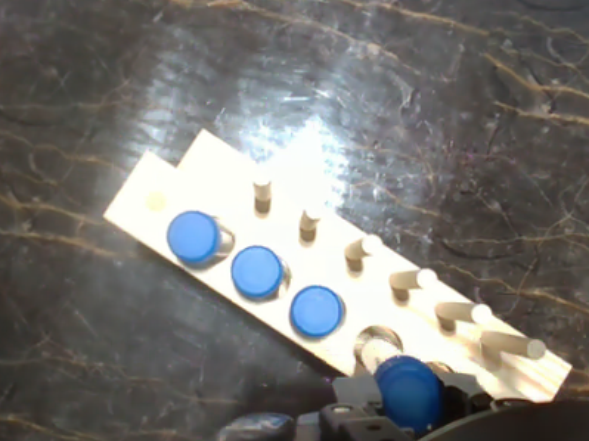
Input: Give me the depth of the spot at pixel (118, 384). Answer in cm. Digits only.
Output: 37.2
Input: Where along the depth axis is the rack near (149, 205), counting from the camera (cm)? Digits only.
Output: 29.6
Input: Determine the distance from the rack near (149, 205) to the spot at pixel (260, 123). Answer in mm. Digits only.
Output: 114
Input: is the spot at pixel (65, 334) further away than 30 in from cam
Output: no
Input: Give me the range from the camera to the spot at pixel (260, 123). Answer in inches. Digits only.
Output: 15.3
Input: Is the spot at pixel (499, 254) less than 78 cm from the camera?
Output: yes
